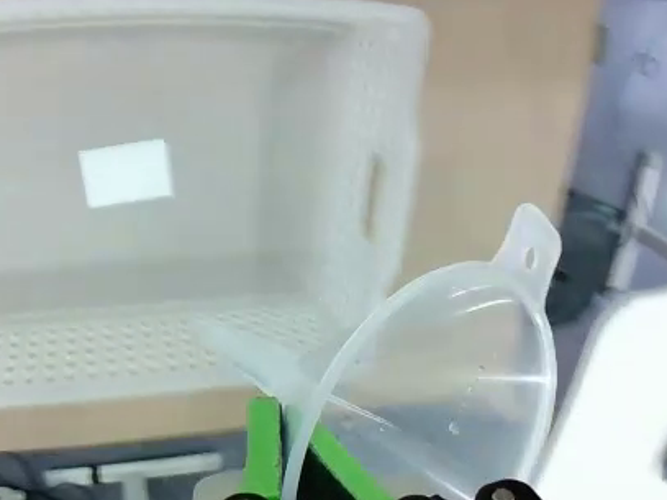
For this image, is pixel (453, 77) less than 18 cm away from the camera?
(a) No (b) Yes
(a) No
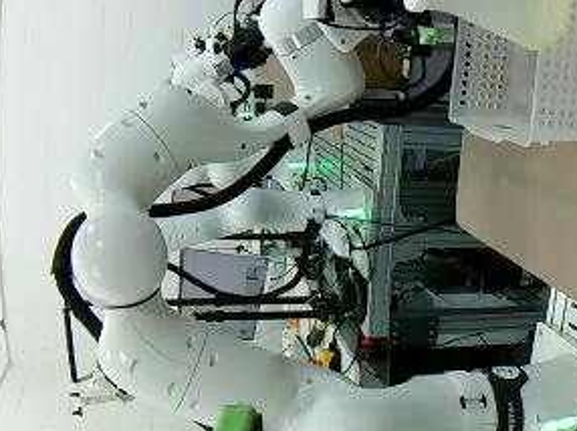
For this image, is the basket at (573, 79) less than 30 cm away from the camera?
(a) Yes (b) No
(b) No
